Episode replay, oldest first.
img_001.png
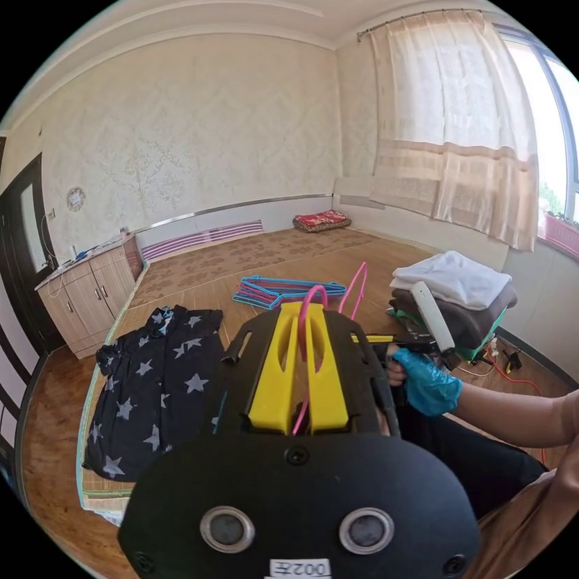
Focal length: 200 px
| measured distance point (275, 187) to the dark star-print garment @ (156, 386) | 6.5 ft. |
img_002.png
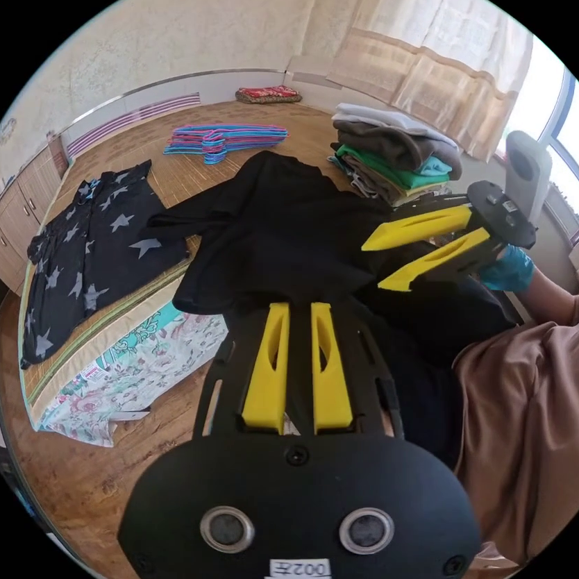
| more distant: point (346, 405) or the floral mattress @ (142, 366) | The floral mattress @ (142, 366). |
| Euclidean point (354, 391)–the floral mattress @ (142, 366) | 1.4 ft. |
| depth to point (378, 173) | 1.4 ft. |
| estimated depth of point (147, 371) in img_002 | 1.1 ft. |
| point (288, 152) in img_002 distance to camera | 2.0 ft. |
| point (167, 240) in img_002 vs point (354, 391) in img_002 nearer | Point (354, 391) in img_002. |
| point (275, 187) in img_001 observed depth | 6.2 ft. |
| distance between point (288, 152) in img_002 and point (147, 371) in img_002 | 2.6 ft. |
